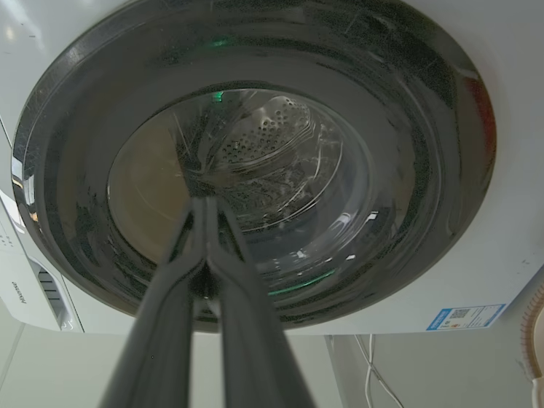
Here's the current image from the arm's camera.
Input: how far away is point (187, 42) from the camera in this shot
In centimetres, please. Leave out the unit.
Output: 26.3
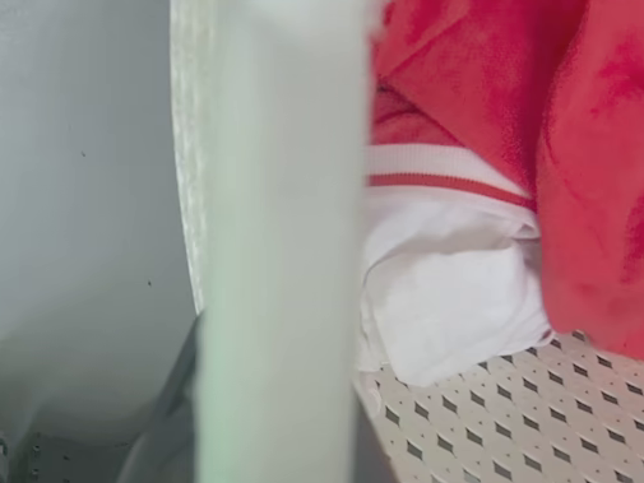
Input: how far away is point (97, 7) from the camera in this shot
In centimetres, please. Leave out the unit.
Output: 37.5
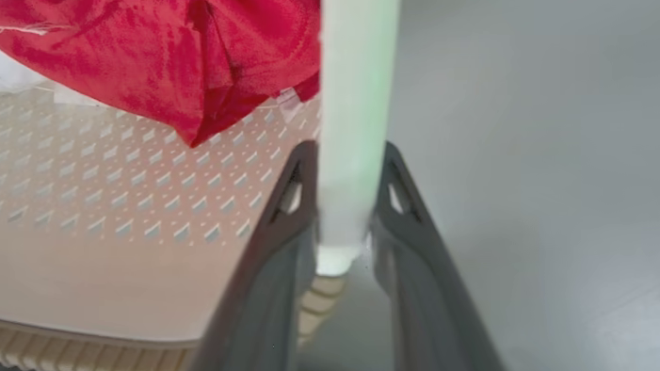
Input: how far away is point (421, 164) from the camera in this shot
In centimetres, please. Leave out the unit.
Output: 30.2
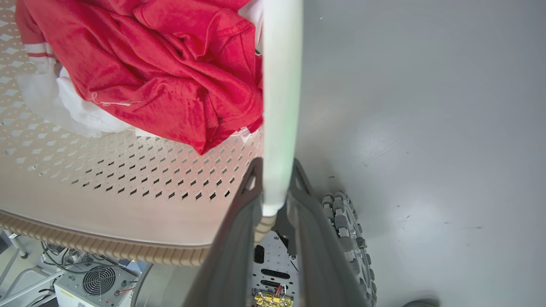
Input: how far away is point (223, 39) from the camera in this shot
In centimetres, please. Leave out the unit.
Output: 18.3
